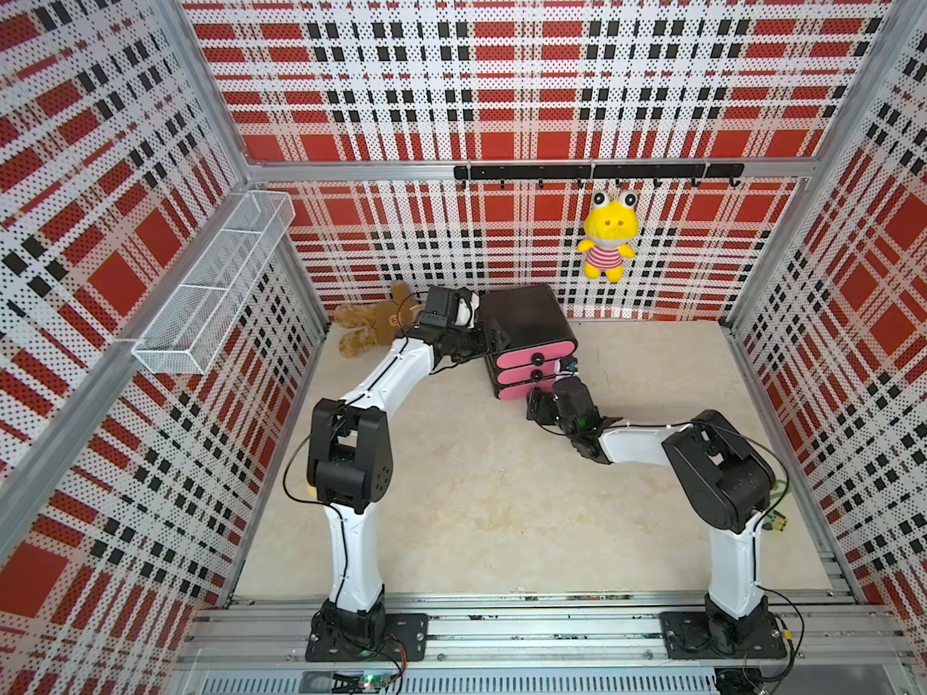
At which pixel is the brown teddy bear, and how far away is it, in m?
(367, 326), 1.148 m
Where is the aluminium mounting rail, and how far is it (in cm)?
(547, 632), 76.4 cm
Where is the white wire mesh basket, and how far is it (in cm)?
(224, 271), 80.3 cm
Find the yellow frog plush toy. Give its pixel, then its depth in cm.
(610, 222), 93.7 cm
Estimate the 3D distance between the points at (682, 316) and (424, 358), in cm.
87.2
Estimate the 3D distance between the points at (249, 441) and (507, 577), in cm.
61.6
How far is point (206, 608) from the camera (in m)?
0.806
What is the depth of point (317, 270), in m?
1.151
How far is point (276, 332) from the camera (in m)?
1.065
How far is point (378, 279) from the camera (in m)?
1.188
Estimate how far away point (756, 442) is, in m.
0.536
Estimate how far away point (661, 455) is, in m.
0.607
